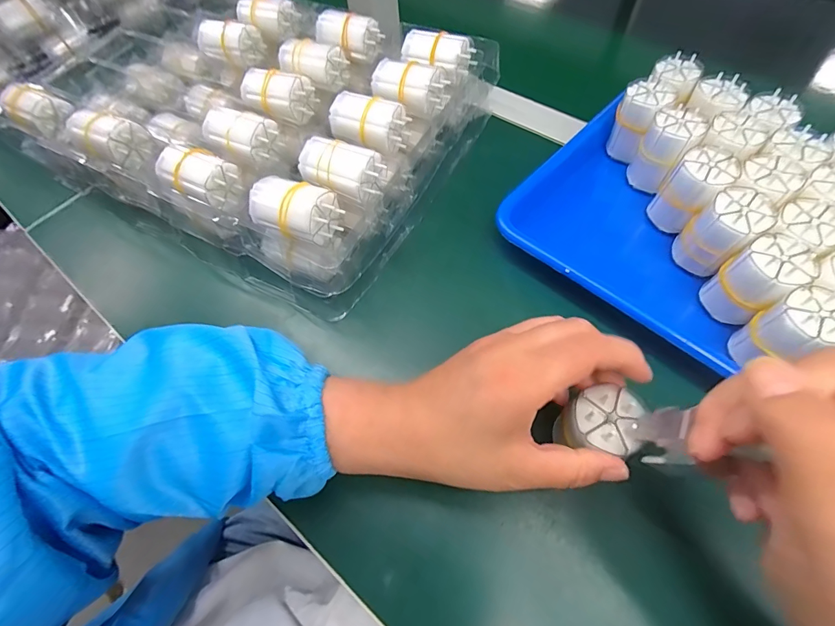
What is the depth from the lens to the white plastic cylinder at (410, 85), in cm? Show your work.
Edge pixels: (376, 66), (447, 102)
True span across the line of sight ≈ 6.8 cm
Apparent span = √((447 − 376)² + (102 − 66)²) = 80 px
Focal length ≈ 400 px
Distance from the camera = focal length × true span ÷ apparent span = 400 × 6.8 ÷ 80 = 34.0 cm
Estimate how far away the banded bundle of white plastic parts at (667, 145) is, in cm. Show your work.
Edge pixels: (689, 109), (641, 191)
True span across the line of sight ≈ 7.8 cm
Apparent span = √((689 − 641)² + (191 − 109)²) = 95 px
Distance from the camera = focal length × true span ÷ apparent span = 400 × 7.8 ÷ 95 = 32.8 cm
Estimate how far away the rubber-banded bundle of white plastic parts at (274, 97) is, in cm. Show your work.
Edge pixels: (241, 81), (316, 107)
True span across the line of sight ≈ 7.0 cm
Apparent span = √((316 − 241)² + (107 − 81)²) = 79 px
Distance from the camera = focal length × true span ÷ apparent span = 400 × 7.0 ÷ 79 = 35.4 cm
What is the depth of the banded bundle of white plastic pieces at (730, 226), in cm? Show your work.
Edge pixels: (676, 265), (764, 195)
True span across the line of sight ≈ 8.0 cm
Apparent span = √((764 − 676)² + (265 − 195)²) = 112 px
Distance from the camera = focal length × true span ÷ apparent span = 400 × 8.0 ÷ 112 = 28.6 cm
